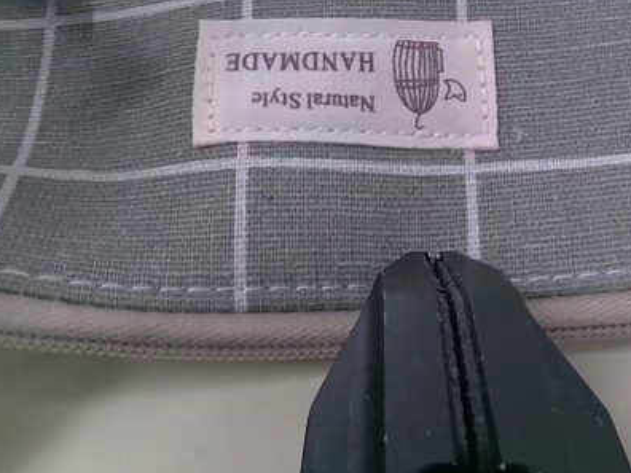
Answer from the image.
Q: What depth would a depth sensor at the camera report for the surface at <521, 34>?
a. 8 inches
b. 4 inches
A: b.
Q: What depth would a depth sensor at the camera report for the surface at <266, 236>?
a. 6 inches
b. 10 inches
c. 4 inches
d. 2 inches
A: c.
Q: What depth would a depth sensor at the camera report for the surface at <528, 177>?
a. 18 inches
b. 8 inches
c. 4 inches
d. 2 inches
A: c.
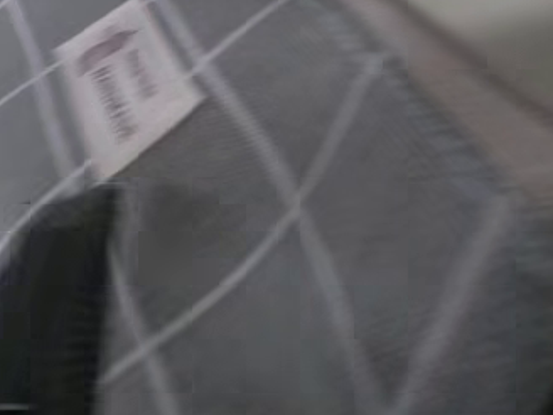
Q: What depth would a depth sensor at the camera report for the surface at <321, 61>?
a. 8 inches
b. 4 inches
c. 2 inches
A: b.
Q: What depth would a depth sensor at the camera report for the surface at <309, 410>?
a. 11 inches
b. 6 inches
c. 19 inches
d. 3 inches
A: d.
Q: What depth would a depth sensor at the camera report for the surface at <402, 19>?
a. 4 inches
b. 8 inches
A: a.
